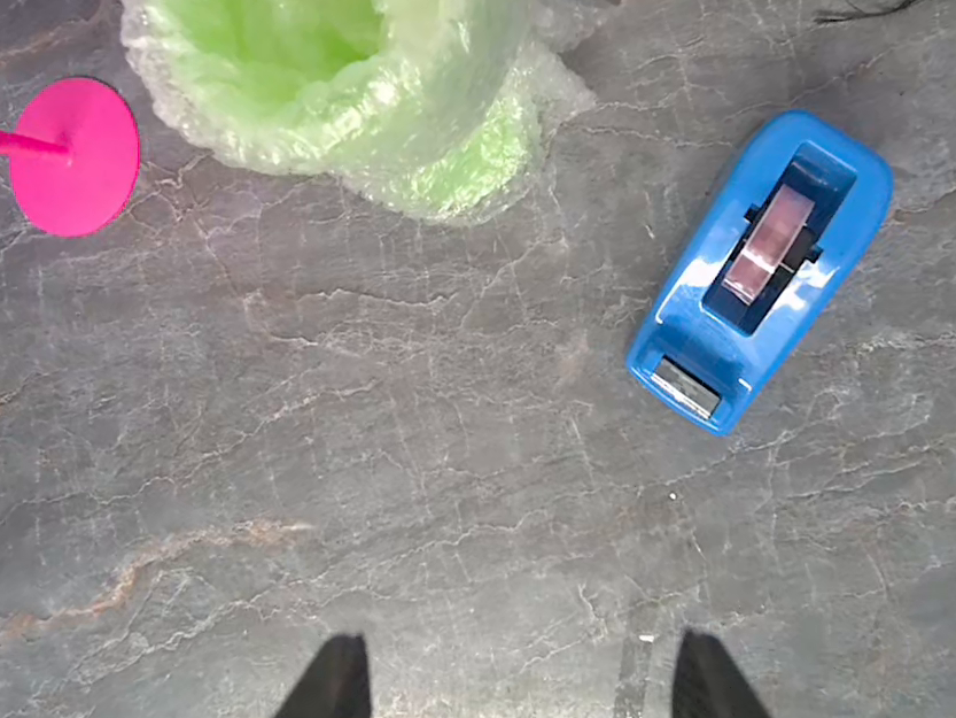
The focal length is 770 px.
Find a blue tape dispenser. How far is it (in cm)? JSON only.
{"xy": [801, 206], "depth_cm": 27.4}
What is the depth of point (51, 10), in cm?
40.0
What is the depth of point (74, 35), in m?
0.397
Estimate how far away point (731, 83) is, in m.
0.334
